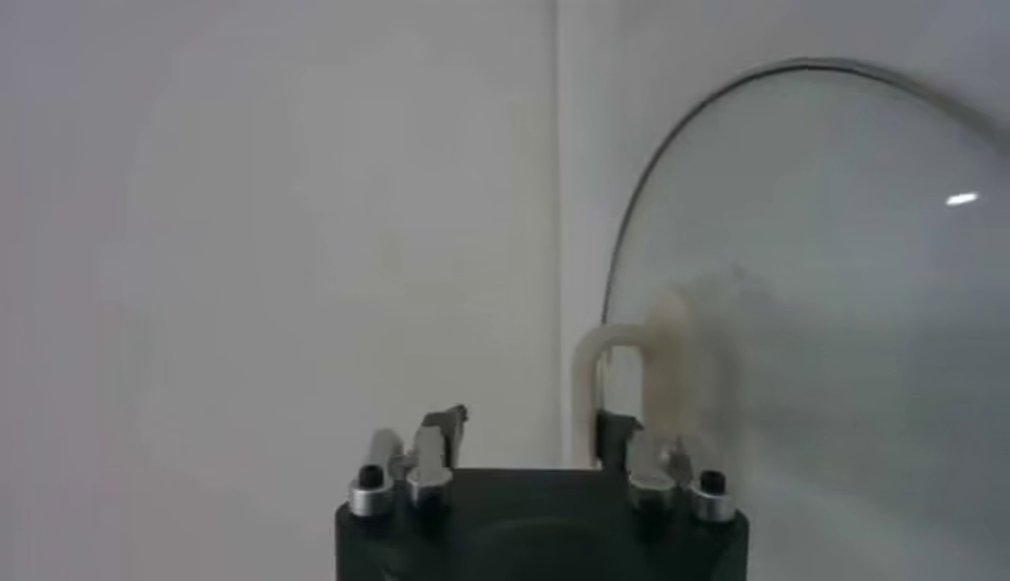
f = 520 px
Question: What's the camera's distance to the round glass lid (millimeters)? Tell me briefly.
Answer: Estimated at 168 mm.

